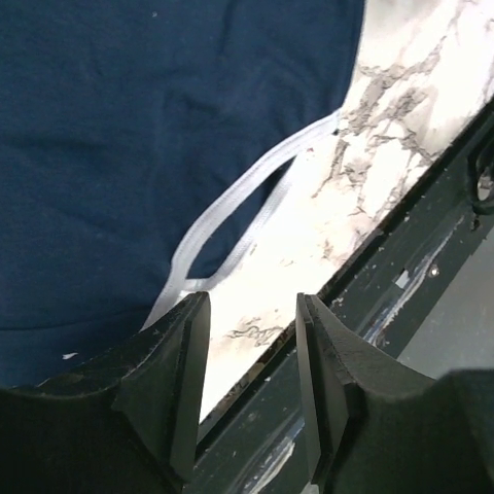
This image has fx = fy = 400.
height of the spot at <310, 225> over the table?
0.000 m
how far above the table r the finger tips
0.053 m
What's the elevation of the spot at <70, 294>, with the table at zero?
0.025 m
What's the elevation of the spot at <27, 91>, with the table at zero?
0.019 m
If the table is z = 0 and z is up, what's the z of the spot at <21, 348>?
0.025 m
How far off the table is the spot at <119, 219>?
0.019 m
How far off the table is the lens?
0.157 m
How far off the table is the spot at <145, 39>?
0.016 m
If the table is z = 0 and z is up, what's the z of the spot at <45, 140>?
0.019 m
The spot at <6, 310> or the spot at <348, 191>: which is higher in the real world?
The spot at <6, 310>
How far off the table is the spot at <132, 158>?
0.018 m
